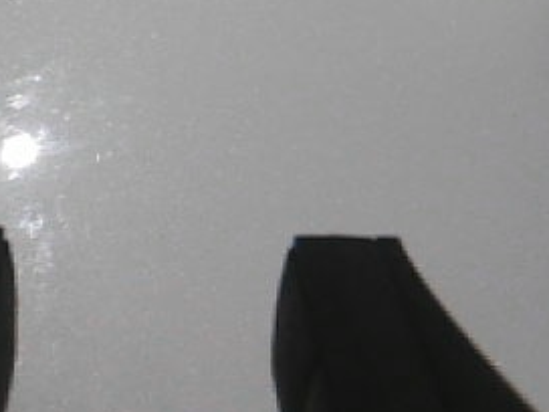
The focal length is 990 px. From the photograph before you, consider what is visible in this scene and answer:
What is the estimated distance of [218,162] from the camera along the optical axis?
0.326m

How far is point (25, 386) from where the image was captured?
287 mm

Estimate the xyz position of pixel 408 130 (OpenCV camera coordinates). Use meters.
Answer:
(0.045, -0.026, 0.340)

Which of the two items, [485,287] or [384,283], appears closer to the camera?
[384,283]

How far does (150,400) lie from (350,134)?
0.110 metres

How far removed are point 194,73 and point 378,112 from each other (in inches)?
2.52

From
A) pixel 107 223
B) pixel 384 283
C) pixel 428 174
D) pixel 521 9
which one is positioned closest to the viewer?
pixel 384 283

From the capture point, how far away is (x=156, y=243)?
31.1 cm

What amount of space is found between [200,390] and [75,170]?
81 mm

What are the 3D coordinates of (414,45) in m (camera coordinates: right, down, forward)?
(0.050, -0.057, 0.357)

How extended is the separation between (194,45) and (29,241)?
93 mm

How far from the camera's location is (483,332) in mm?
311

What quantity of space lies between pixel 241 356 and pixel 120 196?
63mm

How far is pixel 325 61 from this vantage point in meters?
0.349

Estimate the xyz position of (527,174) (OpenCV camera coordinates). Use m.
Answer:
(0.082, -0.011, 0.337)

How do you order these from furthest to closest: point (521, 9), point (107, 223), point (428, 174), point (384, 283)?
point (521, 9)
point (428, 174)
point (107, 223)
point (384, 283)

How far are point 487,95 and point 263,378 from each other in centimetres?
12.8

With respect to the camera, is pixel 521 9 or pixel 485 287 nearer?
pixel 485 287

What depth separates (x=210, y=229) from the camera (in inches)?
12.42

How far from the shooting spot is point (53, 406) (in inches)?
11.23

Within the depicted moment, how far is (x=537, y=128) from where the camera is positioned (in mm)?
346

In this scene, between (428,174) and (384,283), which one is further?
(428,174)

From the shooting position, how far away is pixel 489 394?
93 mm
